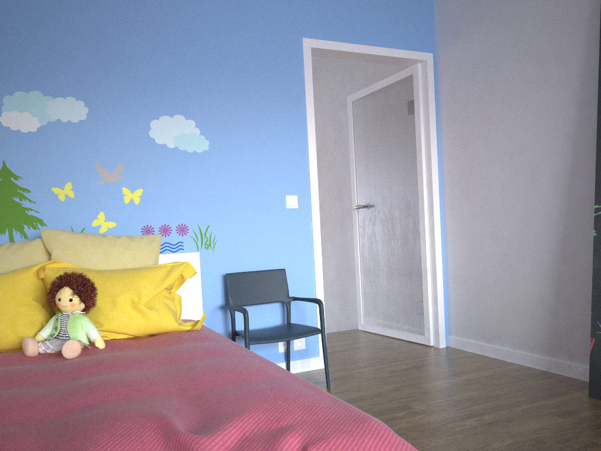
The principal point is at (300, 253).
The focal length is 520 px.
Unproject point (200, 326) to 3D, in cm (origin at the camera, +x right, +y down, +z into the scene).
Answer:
(-46, 34, 240)

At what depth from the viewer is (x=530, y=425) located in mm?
2241

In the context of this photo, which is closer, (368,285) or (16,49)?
(16,49)

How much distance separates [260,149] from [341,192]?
2.05 m

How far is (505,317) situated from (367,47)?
200 cm

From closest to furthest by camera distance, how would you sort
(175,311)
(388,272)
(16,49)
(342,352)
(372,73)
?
1. (175,311)
2. (16,49)
3. (342,352)
4. (388,272)
5. (372,73)

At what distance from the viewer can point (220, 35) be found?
3.10 metres

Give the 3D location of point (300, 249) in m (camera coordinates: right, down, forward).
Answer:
(0.00, -0.03, 3.33)

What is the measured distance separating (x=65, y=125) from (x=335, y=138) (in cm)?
295

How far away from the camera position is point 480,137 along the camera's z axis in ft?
11.2

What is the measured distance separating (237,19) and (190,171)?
0.98 m

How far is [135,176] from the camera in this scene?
2900 mm

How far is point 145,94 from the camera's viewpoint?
2920 millimetres

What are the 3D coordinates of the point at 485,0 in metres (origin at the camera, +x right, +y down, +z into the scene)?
(1.18, -1.61, 3.31)

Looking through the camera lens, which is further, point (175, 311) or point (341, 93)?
point (341, 93)

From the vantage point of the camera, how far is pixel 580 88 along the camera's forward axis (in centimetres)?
275

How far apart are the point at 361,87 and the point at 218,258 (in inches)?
96.3

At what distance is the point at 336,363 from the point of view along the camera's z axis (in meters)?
3.50

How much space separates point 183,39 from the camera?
3.01 meters

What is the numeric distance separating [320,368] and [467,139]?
1.83 m

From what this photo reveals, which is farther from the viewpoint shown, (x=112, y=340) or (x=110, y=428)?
(x=112, y=340)

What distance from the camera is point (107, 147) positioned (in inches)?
112

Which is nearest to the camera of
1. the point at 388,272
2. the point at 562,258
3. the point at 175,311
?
the point at 175,311
